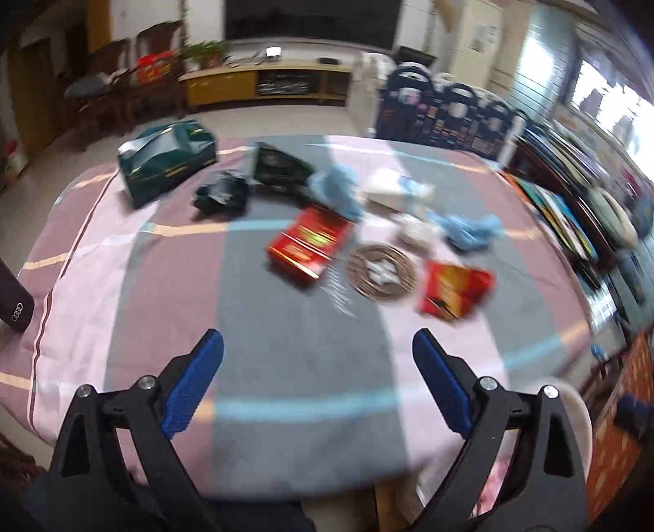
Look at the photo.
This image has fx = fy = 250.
- Calculate the distance from the round coaster @ [382, 270] to the green bag @ [164, 162]. I need it in centimeters. Roughly is fine.
- around 33 cm
- Which has more distance from the camera: the red box @ [309, 244] or the green bag @ [164, 162]?
- the green bag
- In this picture, how far from the camera is the spot at [496, 422], in centimeters? Roughly is fine.
- around 5 cm
- Is the black crumpled bag @ [223, 194] nearer the camera than the striped tablecloth @ [172, 295], or is it the reverse?
- the striped tablecloth
- the depth at the red snack packet @ [454, 291], in centimeters? Roughly is fine.
- around 23 cm
- how far the black crumpled bag @ [223, 194] from the red box @ [309, 244]
I need it in centimeters. Roughly is fine.
- around 13 cm
